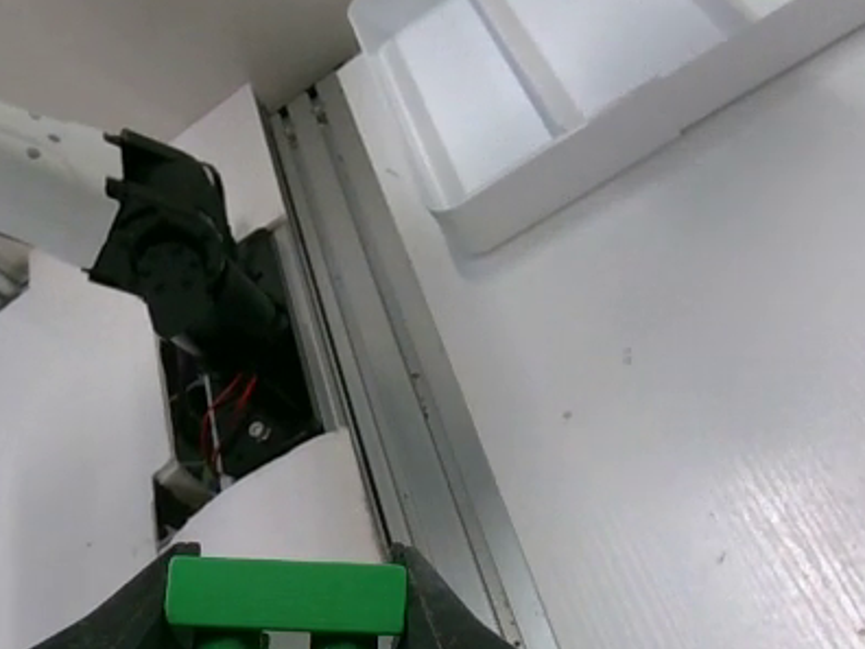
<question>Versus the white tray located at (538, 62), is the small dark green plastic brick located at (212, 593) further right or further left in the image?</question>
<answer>left</answer>
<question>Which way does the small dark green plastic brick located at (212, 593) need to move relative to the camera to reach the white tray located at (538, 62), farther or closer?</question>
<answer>farther</answer>
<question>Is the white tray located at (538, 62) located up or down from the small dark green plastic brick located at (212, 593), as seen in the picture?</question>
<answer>up</answer>
